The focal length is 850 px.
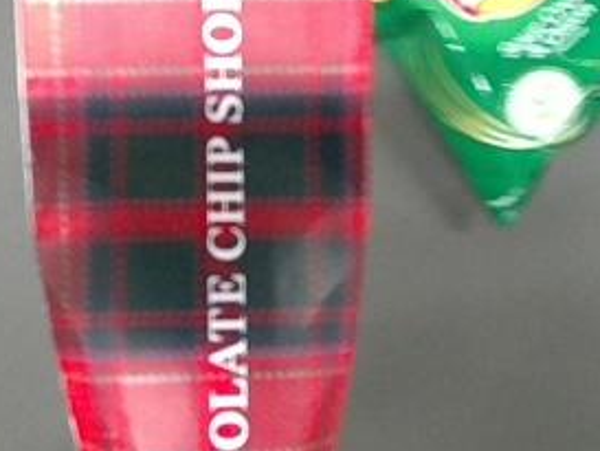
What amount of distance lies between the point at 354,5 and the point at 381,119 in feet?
1.34

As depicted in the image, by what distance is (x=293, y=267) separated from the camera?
8.1 centimetres

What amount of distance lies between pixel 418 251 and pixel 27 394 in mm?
244

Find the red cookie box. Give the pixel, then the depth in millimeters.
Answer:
[198,229], 80 millimeters

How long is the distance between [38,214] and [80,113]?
0.034 feet

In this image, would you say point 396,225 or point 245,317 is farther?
point 396,225

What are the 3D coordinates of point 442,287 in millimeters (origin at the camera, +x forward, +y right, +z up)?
(503, 84, -37)

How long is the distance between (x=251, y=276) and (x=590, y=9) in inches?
14.63

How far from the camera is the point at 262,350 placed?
0.08 metres

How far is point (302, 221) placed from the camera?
0.08 metres

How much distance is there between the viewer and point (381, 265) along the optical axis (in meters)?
0.50

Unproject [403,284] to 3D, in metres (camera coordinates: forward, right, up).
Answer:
(0.500, 0.060, -0.035)

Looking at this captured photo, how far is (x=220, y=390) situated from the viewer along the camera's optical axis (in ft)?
0.27

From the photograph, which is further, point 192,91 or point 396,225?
point 396,225

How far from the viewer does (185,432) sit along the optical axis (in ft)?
0.27

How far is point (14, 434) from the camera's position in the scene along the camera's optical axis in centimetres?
49.8

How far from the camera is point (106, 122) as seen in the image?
0.257 ft

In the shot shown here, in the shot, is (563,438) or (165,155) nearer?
(165,155)
